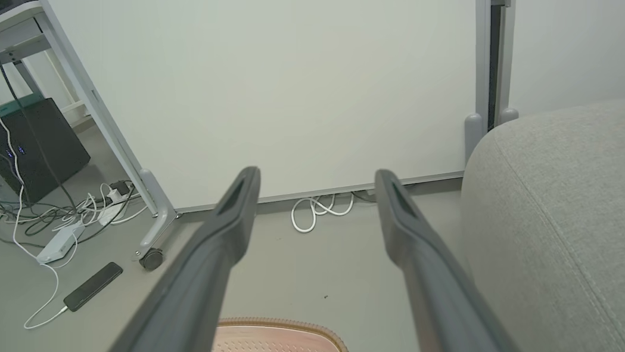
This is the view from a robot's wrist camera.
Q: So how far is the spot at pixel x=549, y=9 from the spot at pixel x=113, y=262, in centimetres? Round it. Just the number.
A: 134
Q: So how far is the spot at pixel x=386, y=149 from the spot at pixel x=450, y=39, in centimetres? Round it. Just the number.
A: 30
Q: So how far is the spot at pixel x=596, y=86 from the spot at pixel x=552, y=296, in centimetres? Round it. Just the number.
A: 65
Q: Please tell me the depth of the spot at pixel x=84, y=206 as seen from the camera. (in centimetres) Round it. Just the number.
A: 132
